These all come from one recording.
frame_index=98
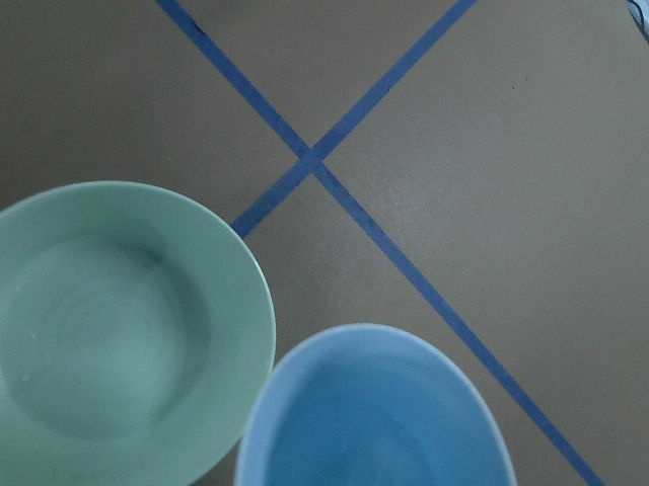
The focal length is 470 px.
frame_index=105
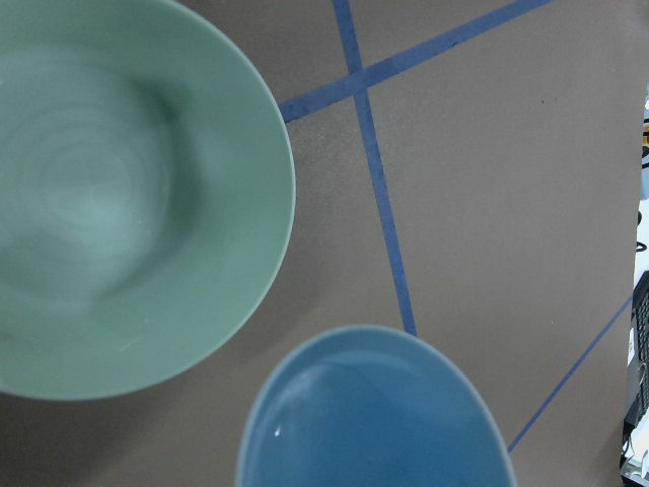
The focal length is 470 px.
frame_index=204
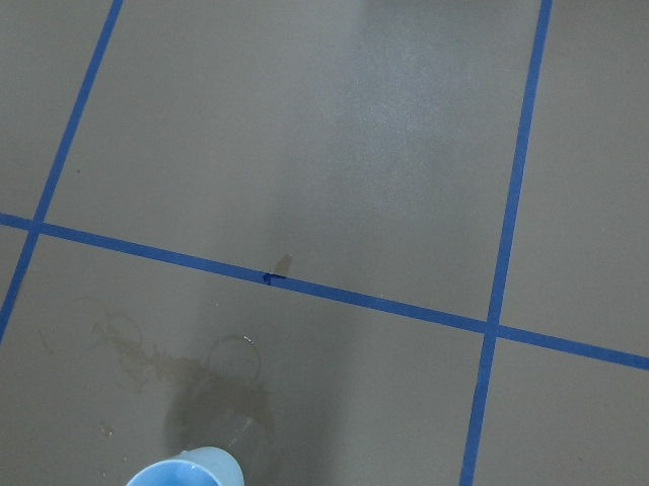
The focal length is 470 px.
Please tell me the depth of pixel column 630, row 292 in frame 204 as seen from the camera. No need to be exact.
Approximately 389 mm.
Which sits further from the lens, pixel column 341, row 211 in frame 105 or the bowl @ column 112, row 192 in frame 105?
Pixel column 341, row 211 in frame 105.
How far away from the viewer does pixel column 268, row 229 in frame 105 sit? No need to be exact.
About 175 mm from the camera.
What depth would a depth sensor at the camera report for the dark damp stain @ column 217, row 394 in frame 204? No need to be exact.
Somewhere near 381 mm.
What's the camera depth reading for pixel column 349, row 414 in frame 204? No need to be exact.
376 mm.
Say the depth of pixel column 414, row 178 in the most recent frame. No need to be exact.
Approximately 411 mm.
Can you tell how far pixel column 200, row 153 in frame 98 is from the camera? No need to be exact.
I'd say 241 mm.
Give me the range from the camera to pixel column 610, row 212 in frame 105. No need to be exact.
The depth is 502 mm.
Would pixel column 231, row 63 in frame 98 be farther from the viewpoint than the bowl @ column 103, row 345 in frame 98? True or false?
true
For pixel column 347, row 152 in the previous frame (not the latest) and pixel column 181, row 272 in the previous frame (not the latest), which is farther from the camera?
Pixel column 347, row 152 in the previous frame (not the latest) is further away.
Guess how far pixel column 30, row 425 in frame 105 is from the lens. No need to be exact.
About 172 mm from the camera.
